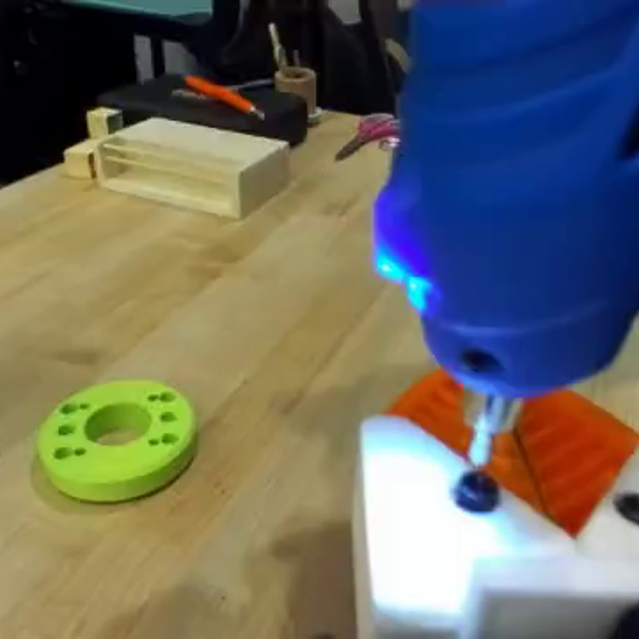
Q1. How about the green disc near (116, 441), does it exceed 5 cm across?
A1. Yes

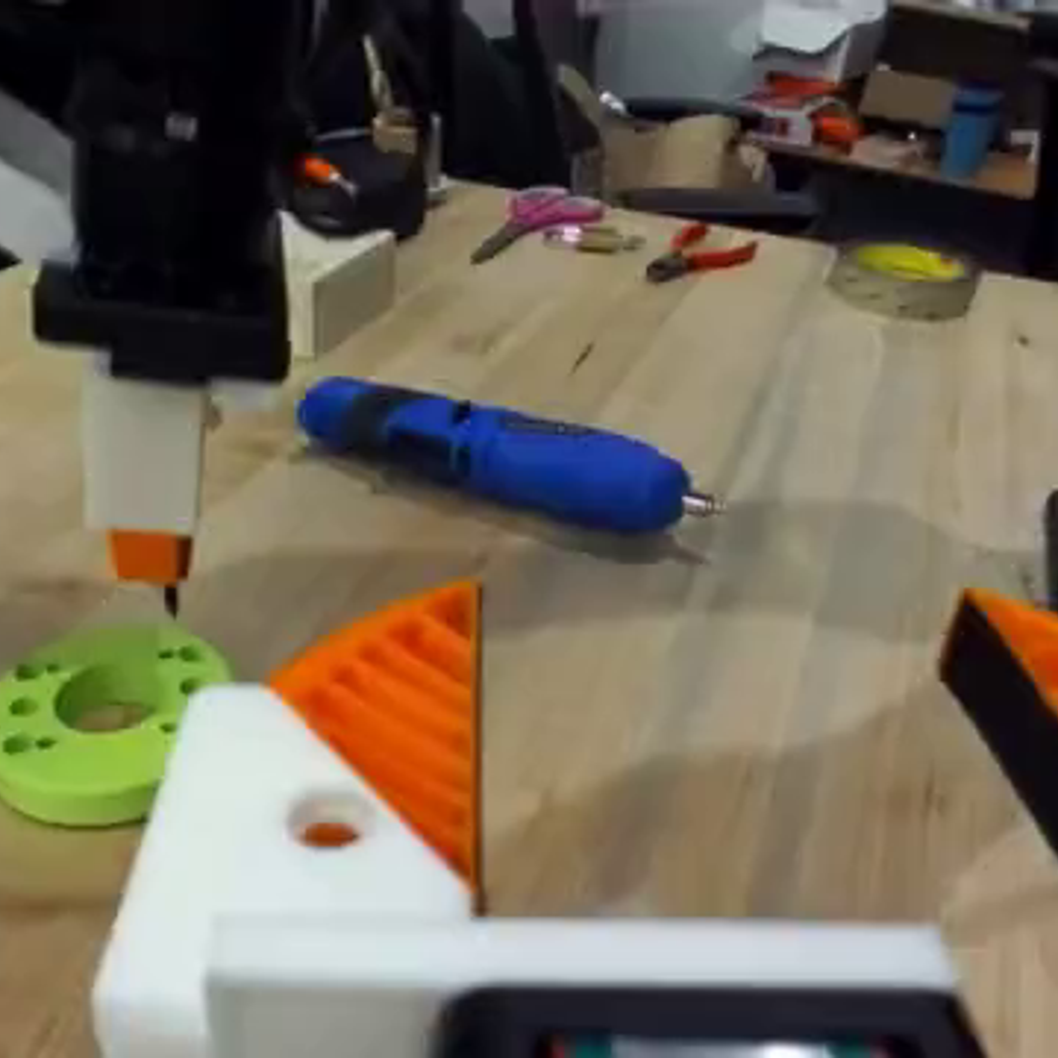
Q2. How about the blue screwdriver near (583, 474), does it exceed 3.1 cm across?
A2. Yes

